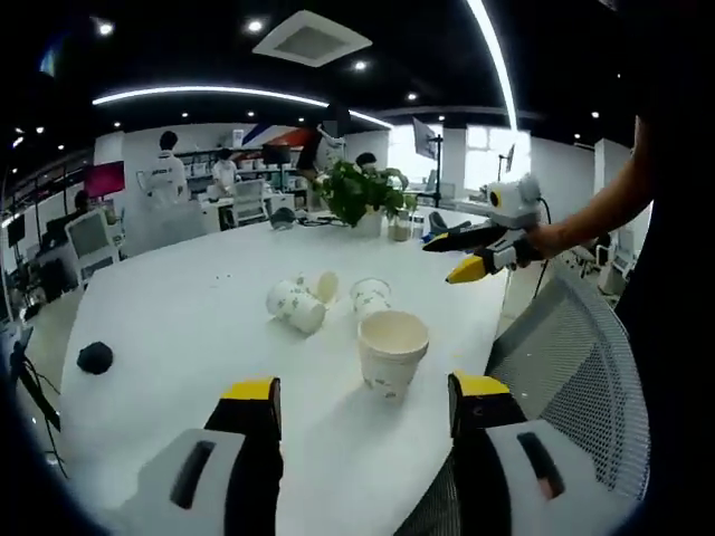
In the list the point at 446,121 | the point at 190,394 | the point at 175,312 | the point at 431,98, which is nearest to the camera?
the point at 190,394

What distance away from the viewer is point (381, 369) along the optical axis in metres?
0.208

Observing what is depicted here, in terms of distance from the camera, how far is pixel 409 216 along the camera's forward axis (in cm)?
91.3

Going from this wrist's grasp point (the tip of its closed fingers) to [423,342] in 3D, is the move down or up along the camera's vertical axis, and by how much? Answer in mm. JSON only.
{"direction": "down", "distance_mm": 22}

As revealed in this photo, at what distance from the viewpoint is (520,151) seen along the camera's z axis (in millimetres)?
3984

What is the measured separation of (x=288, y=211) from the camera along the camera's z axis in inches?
43.15

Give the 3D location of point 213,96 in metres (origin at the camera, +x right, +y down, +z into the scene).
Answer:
(-2.847, -3.274, 2.933)

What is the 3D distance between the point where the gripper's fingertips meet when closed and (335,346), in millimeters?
234

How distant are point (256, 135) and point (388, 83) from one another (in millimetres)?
3356

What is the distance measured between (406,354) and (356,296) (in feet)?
0.655

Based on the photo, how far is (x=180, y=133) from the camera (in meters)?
3.202

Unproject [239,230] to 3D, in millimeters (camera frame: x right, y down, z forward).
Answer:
(-615, -186, 1059)

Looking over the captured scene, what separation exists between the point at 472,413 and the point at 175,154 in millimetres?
5489

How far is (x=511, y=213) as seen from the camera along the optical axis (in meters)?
0.273

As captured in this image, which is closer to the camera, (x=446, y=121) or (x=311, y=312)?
(x=311, y=312)

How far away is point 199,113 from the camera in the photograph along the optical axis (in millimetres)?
3225

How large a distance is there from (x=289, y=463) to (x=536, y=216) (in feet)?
1.391

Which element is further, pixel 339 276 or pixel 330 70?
pixel 330 70

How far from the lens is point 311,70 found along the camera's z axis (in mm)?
2856

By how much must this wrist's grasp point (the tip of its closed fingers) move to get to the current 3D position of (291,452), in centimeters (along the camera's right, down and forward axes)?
(-6.9, 13.5, 5.1)

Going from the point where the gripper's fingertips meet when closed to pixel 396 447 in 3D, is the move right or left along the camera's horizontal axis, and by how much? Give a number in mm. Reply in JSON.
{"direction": "right", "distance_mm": 37}

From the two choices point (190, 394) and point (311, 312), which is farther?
point (311, 312)

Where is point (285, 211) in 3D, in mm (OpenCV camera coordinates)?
(-376, -273, 1086)

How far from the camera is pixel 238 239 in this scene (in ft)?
2.961

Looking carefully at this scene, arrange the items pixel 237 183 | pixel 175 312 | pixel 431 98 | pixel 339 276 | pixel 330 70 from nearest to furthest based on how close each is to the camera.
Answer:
pixel 175 312
pixel 339 276
pixel 237 183
pixel 330 70
pixel 431 98

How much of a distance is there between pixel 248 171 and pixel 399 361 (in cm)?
536.4

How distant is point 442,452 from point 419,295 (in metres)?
0.355
